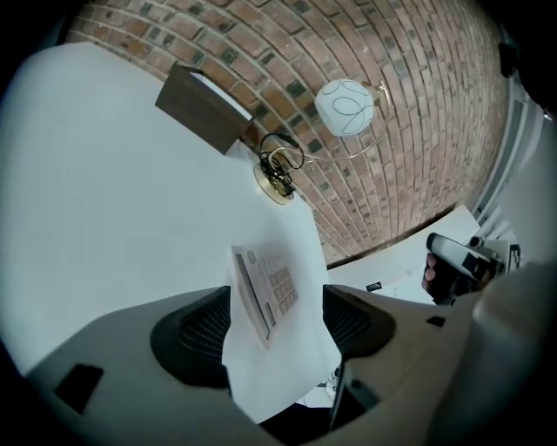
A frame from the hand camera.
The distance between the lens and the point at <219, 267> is 16 centimetres.
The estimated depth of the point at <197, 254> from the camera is 14 centimetres.
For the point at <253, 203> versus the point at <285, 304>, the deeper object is the point at <253, 203>.
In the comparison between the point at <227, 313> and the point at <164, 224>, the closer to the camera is the point at <227, 313>.
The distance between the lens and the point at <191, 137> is 21 centimetres.
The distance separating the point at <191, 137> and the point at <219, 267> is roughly 26 centimetres.
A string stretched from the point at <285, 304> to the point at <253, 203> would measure 21 centimetres.
